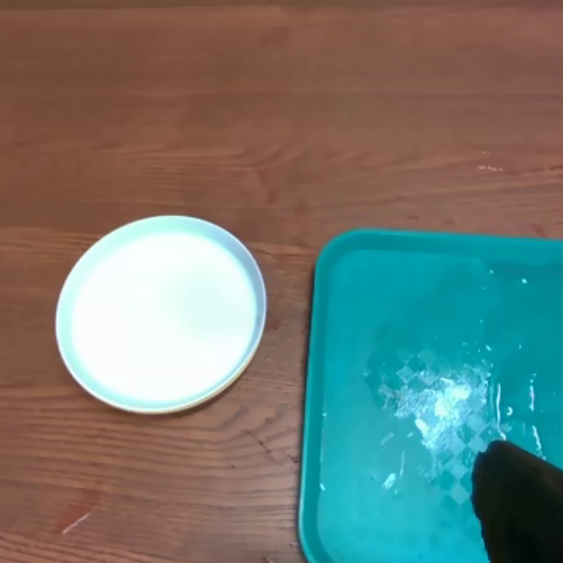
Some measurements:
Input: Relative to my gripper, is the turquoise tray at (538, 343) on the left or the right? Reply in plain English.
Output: For the turquoise tray, it's right.
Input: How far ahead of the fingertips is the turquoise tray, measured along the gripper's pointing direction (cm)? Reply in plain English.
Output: About 28.9 cm, forward only.
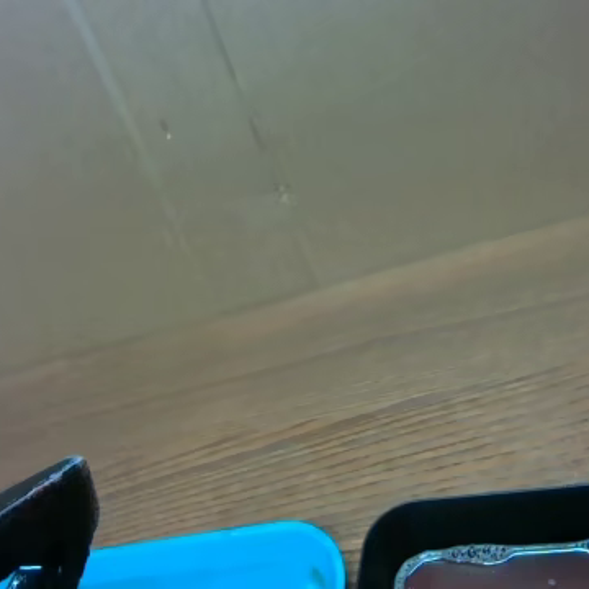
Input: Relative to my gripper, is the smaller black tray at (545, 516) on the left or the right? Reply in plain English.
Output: For the smaller black tray, it's right.
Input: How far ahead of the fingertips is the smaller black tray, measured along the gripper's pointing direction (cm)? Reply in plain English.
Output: About 11.4 cm, forward only.
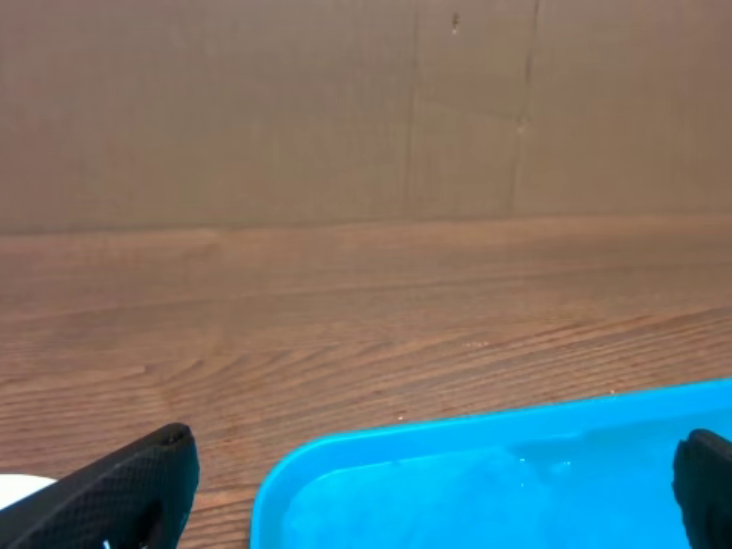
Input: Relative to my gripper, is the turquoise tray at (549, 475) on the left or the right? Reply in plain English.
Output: For the turquoise tray, it's right.
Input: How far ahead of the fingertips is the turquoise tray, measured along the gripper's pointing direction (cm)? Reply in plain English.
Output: About 14.8 cm, forward only.
